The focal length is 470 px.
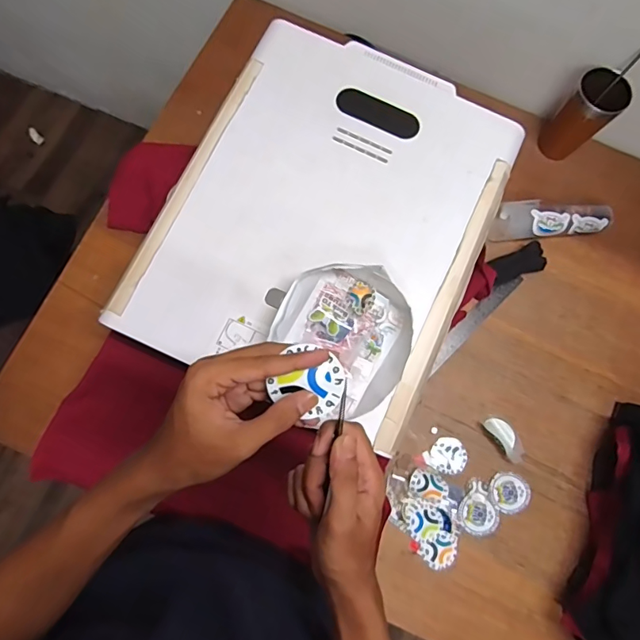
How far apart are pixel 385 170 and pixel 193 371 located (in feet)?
1.406

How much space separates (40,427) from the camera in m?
0.705

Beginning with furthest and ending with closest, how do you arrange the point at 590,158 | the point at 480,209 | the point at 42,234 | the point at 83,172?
the point at 83,172
the point at 42,234
the point at 590,158
the point at 480,209

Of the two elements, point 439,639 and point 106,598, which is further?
point 439,639

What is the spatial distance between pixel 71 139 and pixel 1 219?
79.9 cm

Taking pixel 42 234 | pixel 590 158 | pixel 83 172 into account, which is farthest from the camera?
pixel 83 172

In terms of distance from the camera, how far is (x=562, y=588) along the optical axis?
2.288 ft

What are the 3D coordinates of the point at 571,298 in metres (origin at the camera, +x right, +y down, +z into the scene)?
(0.428, -0.036, 0.800)

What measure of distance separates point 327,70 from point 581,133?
44.5 centimetres

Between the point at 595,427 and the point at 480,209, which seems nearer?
the point at 480,209

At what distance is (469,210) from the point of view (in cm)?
63.0

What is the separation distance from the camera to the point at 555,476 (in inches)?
28.79

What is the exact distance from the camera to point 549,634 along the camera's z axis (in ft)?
2.256

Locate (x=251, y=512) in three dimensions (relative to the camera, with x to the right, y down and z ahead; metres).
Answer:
(-0.101, 0.284, 0.691)

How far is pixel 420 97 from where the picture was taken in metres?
0.664

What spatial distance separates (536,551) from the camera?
0.710 metres

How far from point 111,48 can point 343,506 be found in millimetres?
1772

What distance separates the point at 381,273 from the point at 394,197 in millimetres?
134

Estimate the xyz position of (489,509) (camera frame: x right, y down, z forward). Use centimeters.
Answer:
(25.6, 28.6, 71.0)

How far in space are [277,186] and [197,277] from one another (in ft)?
0.542

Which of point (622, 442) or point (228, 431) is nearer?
point (228, 431)

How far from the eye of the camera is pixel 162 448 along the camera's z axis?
0.336 meters

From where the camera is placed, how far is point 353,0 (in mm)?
921
